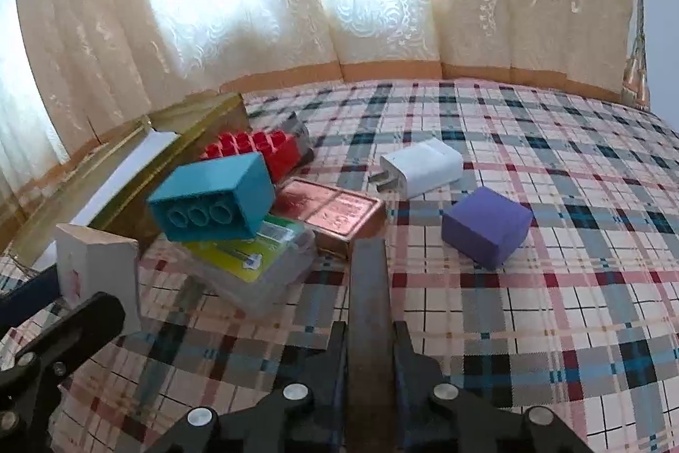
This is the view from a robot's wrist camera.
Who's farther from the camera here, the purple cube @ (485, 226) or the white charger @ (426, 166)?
The white charger

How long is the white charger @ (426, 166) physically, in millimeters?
61 mm

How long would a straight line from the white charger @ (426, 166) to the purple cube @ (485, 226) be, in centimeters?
6.4 cm

